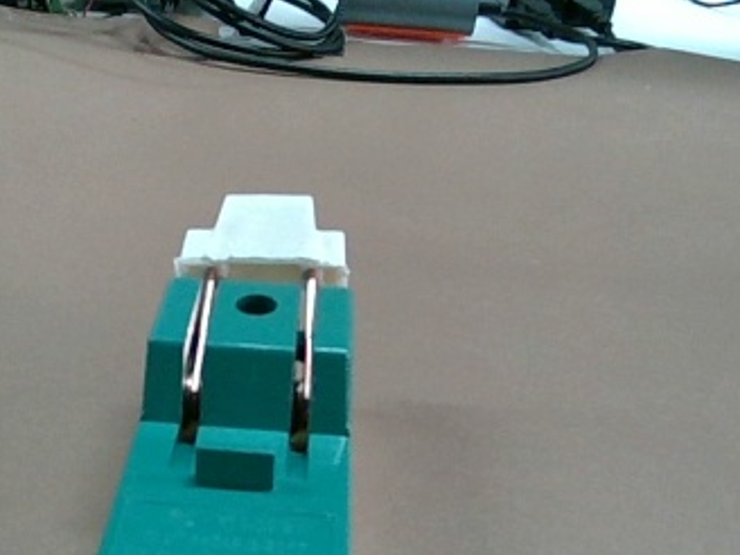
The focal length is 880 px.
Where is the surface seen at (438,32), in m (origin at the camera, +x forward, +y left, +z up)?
(0.609, -0.044, 0.161)

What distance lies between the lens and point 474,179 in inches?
15.04

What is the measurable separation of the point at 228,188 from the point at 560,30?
349 millimetres

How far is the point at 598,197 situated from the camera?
378 mm

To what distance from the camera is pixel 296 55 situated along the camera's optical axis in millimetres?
524

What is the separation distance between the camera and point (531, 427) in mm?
231

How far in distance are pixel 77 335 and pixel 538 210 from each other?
191mm

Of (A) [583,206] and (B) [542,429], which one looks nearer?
(B) [542,429]

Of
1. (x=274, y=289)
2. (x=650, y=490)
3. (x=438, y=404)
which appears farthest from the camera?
(x=438, y=404)

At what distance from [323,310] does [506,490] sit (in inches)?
2.59

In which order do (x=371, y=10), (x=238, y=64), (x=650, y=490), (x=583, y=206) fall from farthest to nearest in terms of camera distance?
(x=371, y=10) > (x=238, y=64) > (x=583, y=206) > (x=650, y=490)

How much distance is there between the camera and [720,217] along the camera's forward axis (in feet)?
1.213

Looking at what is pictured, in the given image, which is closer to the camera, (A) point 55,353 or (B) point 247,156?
(A) point 55,353

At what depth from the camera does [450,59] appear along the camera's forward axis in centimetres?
54.5

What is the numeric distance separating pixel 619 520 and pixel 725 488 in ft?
0.107

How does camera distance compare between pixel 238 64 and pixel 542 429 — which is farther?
pixel 238 64

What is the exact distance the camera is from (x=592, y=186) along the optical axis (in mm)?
388

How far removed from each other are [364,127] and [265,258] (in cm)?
24.7

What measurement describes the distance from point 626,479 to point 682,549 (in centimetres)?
2.4

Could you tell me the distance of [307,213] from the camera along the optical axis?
0.693 ft

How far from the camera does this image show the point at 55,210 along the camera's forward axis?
318mm

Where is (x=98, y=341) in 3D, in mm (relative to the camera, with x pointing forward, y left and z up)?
(245, 78, -18)

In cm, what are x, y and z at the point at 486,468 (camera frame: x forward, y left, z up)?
(21.4, -2.8, -4.7)
